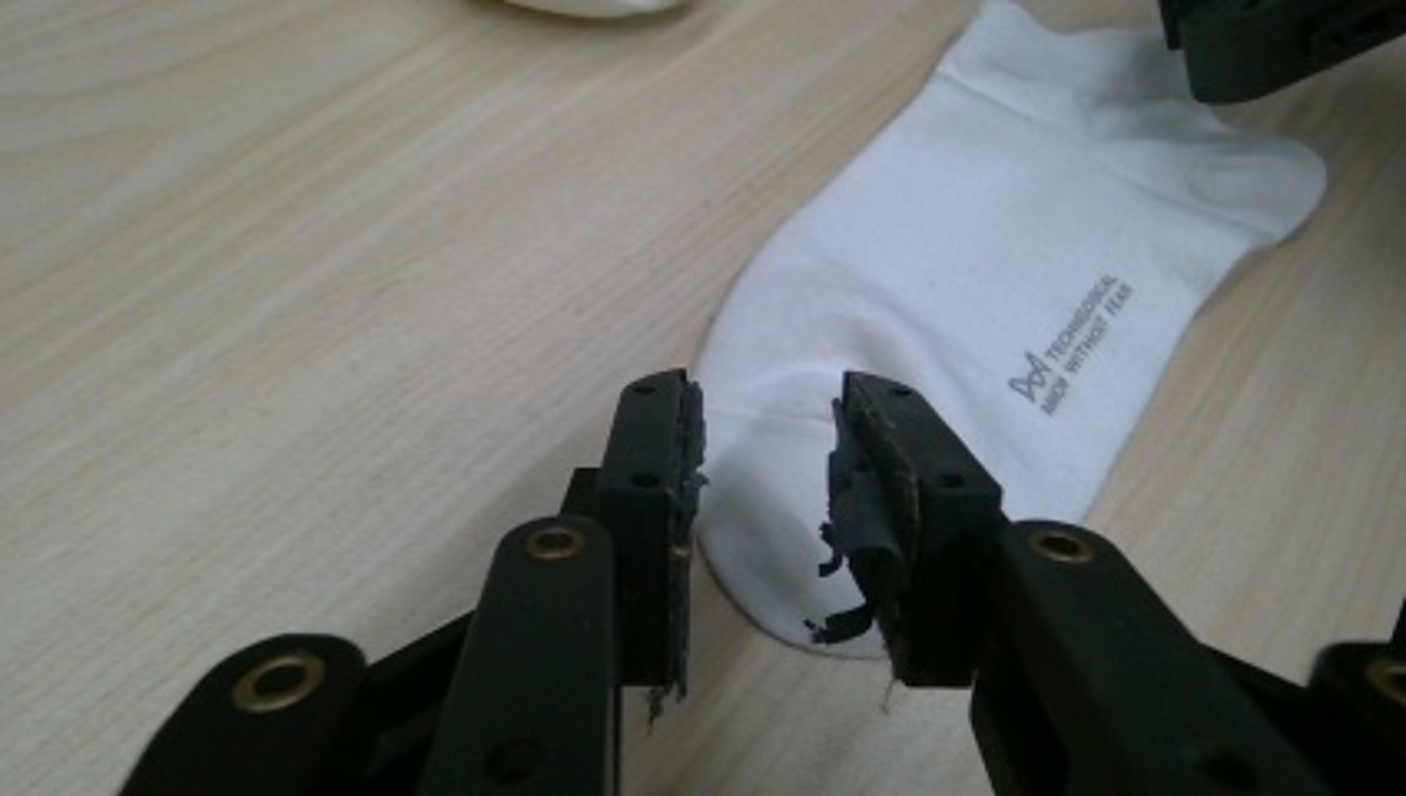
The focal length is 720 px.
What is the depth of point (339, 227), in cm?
13.8
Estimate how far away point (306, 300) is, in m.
0.130
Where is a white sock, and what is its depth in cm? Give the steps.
Pixel: (1003, 260)
Endpoints: (806, 206), (1115, 452)
Apparent size = sqrt((1115 - 806)^2 + (452 - 206)^2) = 395 px
True size ≈ 8.0 cm
Depth = focal length * true size / apparent size = 720 * 8.0 / 395 = 14.6 cm
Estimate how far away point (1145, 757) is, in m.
0.047
